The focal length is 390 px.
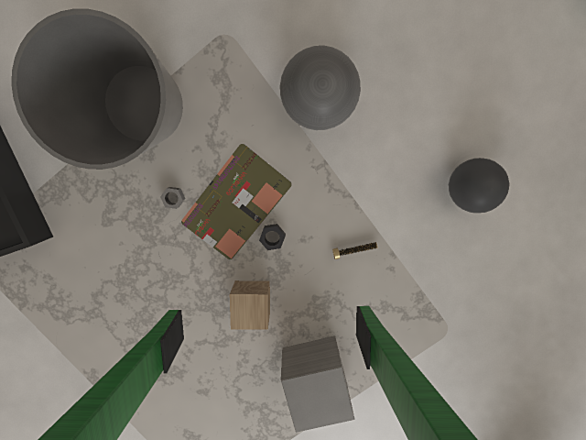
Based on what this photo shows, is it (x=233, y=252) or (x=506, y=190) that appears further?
(x=233, y=252)

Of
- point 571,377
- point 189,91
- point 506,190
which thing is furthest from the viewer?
point 571,377

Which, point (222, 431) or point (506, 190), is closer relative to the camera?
point (506, 190)

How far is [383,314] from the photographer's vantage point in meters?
0.35

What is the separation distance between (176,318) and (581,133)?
0.34m

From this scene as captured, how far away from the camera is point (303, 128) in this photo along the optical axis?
0.32 meters

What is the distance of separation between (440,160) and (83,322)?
0.34 metres

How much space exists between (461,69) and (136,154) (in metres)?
0.25

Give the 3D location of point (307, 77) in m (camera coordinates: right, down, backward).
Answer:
(0.009, -0.093, -0.254)

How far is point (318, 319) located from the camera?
0.35 m

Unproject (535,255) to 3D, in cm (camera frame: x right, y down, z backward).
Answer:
(21.0, 3.1, -33.7)

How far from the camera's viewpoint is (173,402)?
1.201 feet

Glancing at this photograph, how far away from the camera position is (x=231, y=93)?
1.014 feet

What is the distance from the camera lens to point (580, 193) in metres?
0.33

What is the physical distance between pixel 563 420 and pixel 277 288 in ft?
0.99

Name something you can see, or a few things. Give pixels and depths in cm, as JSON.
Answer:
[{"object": "bolt", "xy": [353, 249], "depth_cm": 32.8}, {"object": "cube", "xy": [315, 384], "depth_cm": 30.7}, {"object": "cup", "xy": [92, 90], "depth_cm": 29.0}, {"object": "ball", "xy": [320, 87], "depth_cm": 25.3}, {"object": "nut", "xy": [272, 245], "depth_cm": 32.6}, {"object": "card", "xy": [236, 202], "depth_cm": 32.6}]

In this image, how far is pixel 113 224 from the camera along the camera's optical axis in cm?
33.1

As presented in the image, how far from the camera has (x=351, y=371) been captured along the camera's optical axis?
1.180 ft
